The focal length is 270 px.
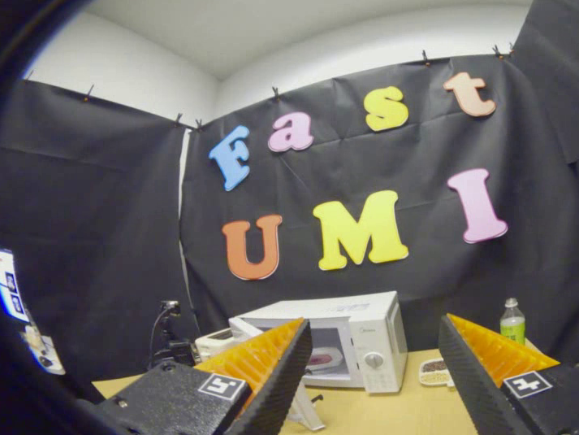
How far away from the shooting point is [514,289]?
1.914 feet

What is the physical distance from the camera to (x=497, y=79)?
698mm

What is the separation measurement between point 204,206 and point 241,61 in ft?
5.185

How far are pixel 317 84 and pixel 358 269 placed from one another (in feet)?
3.240

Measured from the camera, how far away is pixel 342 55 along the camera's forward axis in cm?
131.9

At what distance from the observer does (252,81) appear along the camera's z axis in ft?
5.710

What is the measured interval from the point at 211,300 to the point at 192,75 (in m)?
1.930

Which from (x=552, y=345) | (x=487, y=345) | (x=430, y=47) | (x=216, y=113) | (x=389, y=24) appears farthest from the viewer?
(x=216, y=113)

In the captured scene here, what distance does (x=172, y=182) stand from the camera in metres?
1.293

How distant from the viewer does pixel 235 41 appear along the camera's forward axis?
1634mm

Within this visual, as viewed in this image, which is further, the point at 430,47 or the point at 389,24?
the point at 389,24

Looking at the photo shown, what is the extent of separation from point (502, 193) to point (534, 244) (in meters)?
0.240

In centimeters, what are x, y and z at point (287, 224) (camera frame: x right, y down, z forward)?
(-1.1, 3.0, 107.2)

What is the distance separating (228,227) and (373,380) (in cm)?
89.8

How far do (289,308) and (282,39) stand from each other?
6.979ft

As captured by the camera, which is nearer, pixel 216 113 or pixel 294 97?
pixel 294 97

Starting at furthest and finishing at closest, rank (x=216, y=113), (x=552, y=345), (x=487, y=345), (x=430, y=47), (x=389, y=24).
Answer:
(x=216, y=113), (x=389, y=24), (x=430, y=47), (x=552, y=345), (x=487, y=345)

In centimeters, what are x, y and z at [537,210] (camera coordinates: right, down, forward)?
(81.6, -2.9, 57.3)

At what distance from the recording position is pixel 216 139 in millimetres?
1335

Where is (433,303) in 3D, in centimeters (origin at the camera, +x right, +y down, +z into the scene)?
(46.2, 33.6, 72.8)

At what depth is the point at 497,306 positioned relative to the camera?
1.985ft

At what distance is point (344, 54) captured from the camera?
1.314m

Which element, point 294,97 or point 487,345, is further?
point 294,97
